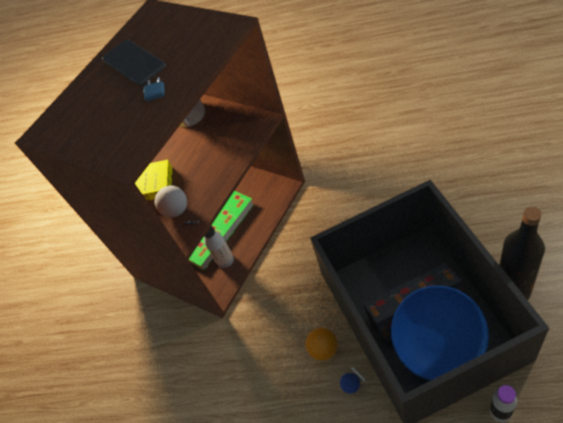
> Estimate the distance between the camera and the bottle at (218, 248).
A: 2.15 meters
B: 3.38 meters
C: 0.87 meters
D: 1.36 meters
D
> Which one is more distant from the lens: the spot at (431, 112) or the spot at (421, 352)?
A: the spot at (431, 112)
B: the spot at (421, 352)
A
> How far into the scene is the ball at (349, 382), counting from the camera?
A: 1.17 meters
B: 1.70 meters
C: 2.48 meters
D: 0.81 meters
A
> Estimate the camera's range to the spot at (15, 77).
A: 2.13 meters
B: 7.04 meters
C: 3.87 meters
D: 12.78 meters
A
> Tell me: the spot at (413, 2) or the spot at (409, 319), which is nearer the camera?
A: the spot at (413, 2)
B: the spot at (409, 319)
B
